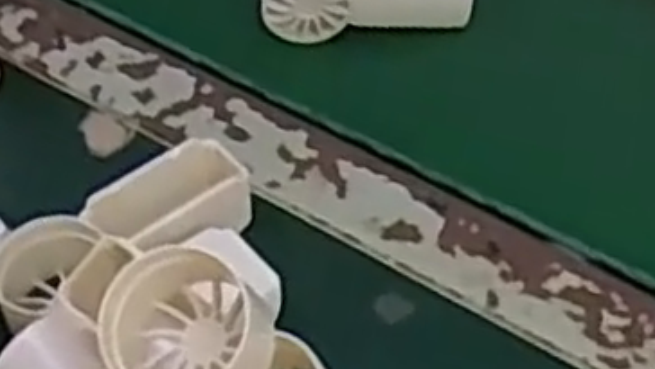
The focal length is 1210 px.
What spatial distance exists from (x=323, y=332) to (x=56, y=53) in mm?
188

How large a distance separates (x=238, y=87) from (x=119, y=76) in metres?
0.051

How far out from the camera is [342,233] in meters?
0.453

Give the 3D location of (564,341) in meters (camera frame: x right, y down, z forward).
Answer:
(0.082, 0.054, 0.420)

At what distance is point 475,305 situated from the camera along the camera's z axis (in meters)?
0.429

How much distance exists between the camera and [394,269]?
442 mm

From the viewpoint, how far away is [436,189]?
470 mm

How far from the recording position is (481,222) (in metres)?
0.458

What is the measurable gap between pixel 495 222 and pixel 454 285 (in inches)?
1.49

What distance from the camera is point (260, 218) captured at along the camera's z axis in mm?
455

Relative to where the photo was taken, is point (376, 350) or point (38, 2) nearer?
point (376, 350)

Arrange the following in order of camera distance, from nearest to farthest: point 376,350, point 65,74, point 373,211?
1. point 376,350
2. point 373,211
3. point 65,74

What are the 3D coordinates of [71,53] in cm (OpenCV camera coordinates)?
(-11.1, -5.7, 52.4)

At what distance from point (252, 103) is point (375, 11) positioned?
0.072m

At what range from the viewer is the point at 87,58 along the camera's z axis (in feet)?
1.712

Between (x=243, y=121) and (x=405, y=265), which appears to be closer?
(x=405, y=265)

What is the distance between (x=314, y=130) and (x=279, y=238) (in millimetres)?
60

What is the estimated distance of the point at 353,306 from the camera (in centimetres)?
42.9

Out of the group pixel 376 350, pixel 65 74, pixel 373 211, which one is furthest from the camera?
pixel 65 74

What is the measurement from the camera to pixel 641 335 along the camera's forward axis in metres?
0.420

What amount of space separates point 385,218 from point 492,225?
41 mm

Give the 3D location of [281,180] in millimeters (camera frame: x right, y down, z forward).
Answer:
(-18, -1, 470)

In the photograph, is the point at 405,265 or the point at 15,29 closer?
the point at 405,265
